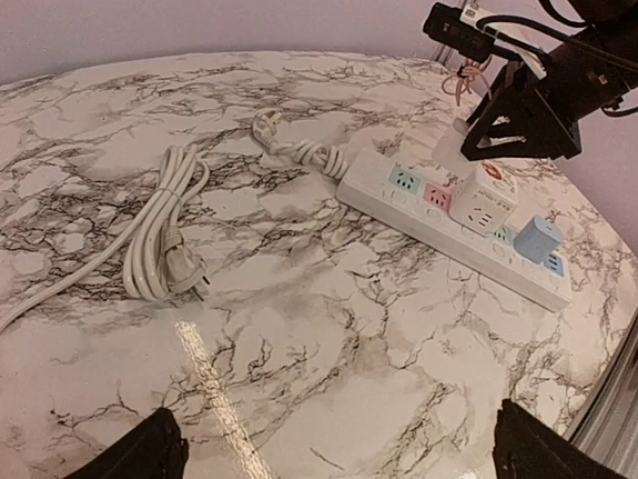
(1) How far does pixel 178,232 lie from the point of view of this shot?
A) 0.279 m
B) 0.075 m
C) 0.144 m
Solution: A)
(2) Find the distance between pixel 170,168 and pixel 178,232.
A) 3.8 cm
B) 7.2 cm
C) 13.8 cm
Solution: B)
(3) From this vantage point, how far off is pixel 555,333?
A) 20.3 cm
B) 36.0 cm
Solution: B)
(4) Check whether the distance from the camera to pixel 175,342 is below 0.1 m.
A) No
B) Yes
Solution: A)
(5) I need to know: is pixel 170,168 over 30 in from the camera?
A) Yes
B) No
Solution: B)
